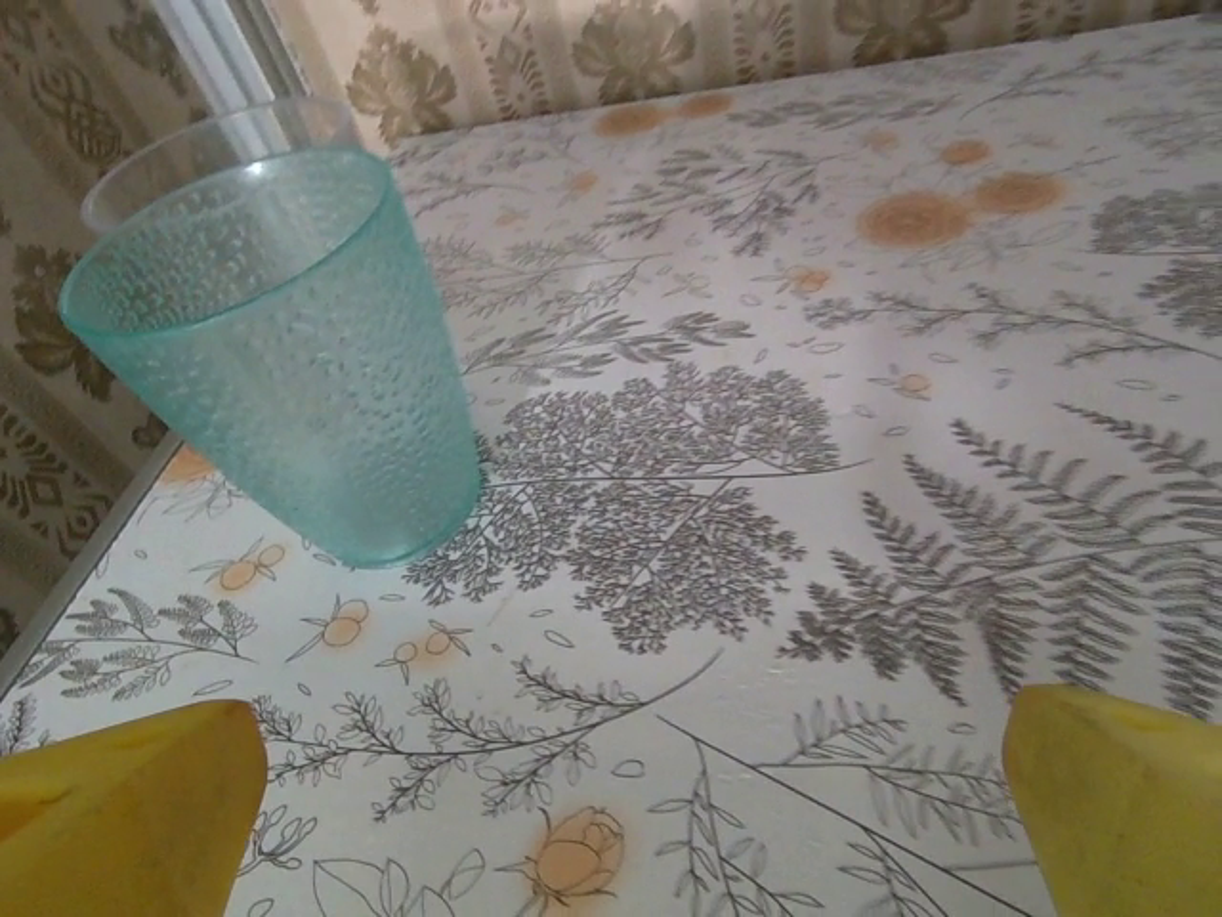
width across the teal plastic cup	6.9 centimetres.
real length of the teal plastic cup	11.4 centimetres.
